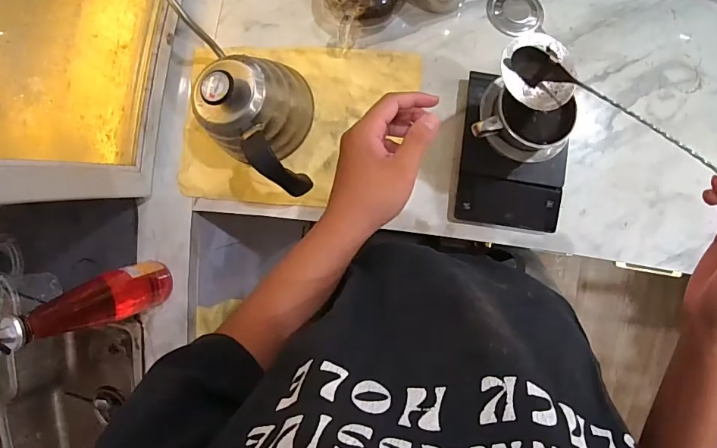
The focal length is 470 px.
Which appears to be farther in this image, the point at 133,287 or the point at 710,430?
the point at 133,287

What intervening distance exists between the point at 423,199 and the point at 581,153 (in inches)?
8.47

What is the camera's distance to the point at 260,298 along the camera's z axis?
0.395 m

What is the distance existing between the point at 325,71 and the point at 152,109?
232 millimetres

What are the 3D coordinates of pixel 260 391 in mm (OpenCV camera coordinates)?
(-66, 108, 288)

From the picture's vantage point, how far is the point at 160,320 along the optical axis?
62.4 cm

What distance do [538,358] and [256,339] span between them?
0.744 ft

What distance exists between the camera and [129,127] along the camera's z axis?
1.750ft

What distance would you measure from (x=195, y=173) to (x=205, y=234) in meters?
0.099

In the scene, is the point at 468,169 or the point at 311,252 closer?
the point at 311,252

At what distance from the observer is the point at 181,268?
613 millimetres

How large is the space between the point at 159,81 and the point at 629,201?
641mm

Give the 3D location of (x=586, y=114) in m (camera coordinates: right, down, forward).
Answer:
(0.292, -0.151, 0.545)

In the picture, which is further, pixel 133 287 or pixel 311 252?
pixel 133 287

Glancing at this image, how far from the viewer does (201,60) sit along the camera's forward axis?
596 millimetres

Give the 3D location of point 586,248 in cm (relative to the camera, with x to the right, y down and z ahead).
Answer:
(29.2, 2.5, 55.1)

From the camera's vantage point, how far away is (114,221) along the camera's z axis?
1.982ft

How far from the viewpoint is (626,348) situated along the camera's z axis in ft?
4.394

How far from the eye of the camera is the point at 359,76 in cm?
57.1

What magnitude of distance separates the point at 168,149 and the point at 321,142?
0.217 m

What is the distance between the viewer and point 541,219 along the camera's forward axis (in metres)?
0.538
